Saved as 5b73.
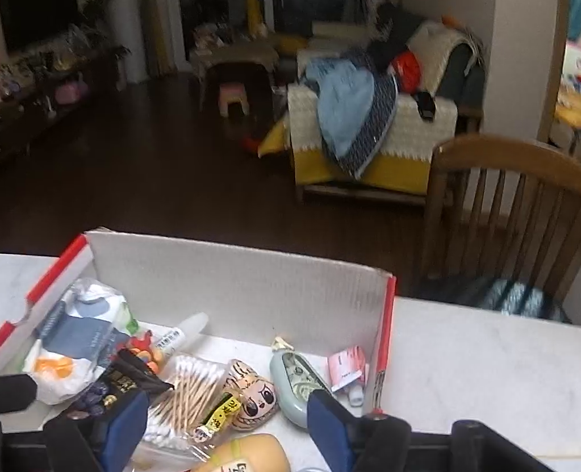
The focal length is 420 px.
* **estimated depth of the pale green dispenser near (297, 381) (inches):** 12.4
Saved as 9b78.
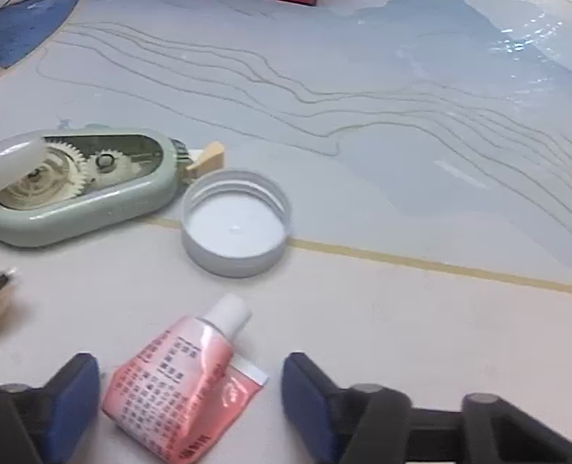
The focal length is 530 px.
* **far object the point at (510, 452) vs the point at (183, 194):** point at (183, 194)
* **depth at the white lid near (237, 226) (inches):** 7.9
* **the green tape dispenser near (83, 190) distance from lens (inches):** 7.3
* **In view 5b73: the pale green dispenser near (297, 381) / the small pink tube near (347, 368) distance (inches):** 1.8
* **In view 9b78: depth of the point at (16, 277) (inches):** 6.8
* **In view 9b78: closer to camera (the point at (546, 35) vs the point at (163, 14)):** point at (163, 14)
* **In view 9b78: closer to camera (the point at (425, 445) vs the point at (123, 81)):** point at (425, 445)
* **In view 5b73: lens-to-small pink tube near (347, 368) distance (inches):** 13.1
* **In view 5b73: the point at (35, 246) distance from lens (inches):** 67.1
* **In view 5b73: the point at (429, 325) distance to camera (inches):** 16.1
